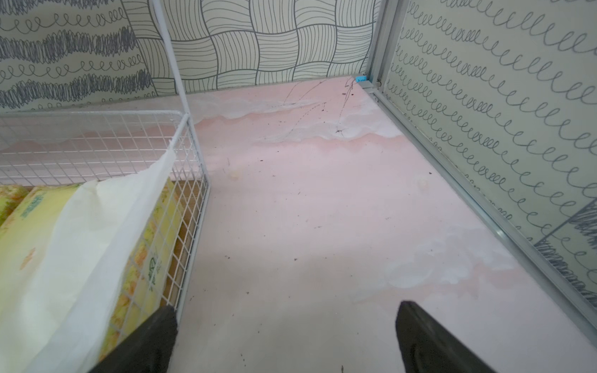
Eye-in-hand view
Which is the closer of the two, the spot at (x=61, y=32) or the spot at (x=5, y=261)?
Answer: the spot at (x=5, y=261)
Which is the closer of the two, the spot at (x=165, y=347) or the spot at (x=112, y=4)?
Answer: the spot at (x=165, y=347)
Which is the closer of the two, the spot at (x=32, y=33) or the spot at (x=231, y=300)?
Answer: the spot at (x=231, y=300)
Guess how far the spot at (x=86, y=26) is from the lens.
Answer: approximately 0.299 meters
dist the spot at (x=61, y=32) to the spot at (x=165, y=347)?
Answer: approximately 0.423 meters
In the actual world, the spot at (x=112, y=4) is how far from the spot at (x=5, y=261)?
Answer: approximately 0.328 meters
